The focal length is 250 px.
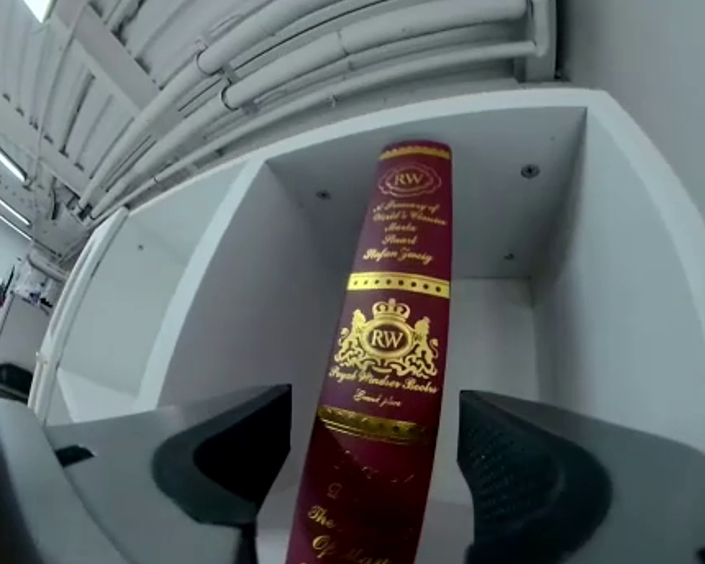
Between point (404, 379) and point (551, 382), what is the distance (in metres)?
0.204

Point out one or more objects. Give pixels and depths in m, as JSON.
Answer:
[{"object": "red book", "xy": [381, 404], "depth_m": 0.096}]

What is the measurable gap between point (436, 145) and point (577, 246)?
135mm

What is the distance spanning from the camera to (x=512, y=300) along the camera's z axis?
29.1cm

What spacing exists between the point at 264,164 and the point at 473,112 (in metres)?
0.177

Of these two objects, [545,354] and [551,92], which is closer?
[551,92]

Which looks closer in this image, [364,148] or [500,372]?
[364,148]

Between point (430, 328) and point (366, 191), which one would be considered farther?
point (366, 191)

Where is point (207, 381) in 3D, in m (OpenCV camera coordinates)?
(-0.102, 0.069, 0.156)

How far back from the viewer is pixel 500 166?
16.1 centimetres

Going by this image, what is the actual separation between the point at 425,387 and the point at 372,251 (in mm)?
69

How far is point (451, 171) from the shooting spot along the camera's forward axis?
0.491 feet

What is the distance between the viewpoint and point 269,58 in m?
0.886

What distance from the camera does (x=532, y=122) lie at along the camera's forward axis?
4.86 inches

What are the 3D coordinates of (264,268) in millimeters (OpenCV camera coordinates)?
(-76, -12, 210)

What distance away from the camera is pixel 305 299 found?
0.263m

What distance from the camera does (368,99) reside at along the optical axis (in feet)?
2.685

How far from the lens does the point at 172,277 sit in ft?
1.635
